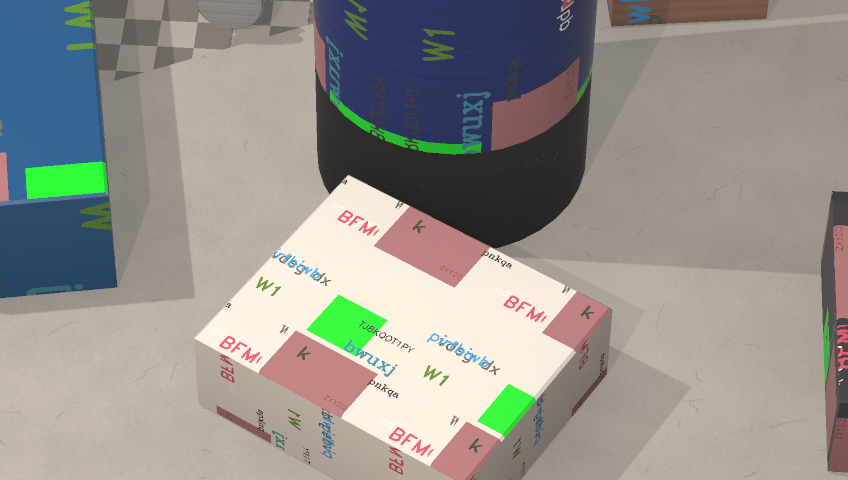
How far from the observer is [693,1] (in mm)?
899

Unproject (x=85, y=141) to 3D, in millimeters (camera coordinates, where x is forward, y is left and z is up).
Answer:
(820, 90, 26)

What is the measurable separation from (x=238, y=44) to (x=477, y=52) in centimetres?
13.3

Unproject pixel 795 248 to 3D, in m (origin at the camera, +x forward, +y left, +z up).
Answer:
(0.848, -0.102, -0.002)

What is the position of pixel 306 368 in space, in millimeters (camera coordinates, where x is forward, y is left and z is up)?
(782, 30, -33)

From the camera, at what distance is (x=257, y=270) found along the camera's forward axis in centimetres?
84.1

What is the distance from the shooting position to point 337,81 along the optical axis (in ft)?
2.686

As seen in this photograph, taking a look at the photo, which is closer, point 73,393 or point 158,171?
point 73,393

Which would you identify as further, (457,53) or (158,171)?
(158,171)

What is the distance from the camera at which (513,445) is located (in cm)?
77.7

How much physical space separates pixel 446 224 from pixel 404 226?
0.44 inches

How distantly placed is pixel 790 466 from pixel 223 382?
148 mm

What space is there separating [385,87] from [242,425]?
9.6cm

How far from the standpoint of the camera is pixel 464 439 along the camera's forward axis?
767 millimetres

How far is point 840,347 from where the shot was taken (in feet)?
2.579

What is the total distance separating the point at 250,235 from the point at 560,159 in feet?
0.289

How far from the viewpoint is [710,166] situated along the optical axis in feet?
2.849

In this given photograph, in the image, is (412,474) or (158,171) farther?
(158,171)

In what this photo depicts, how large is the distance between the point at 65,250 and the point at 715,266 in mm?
177

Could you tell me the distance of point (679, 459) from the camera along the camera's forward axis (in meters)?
0.800

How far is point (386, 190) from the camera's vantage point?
2.735 feet
